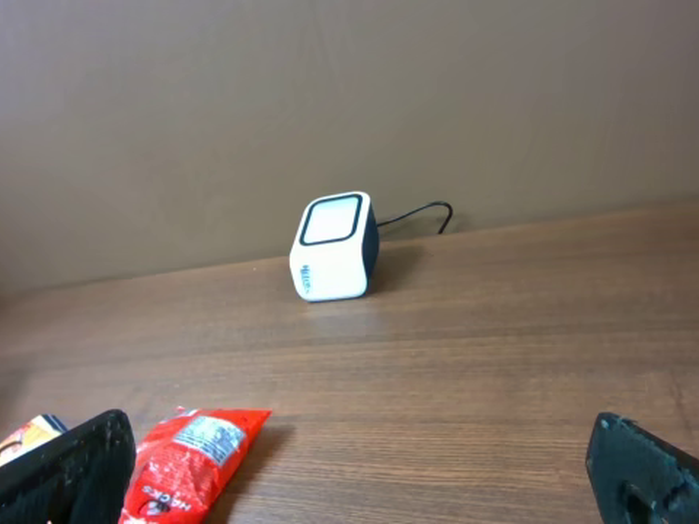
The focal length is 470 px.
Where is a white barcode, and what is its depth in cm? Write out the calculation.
Pixel: (208, 435)
Opposite edges: (202, 451), (219, 419)
Apparent size = sqrt((219 - 202)**2 + (451 - 419)**2) = 36 px
Actual size ~ 2.5 cm
Depth = focal length * actual size / apparent size = 470 * 2.5 / 36 = 32.6 cm
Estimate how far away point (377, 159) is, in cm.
61.5
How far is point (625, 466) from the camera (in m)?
0.082
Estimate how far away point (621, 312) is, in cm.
39.5
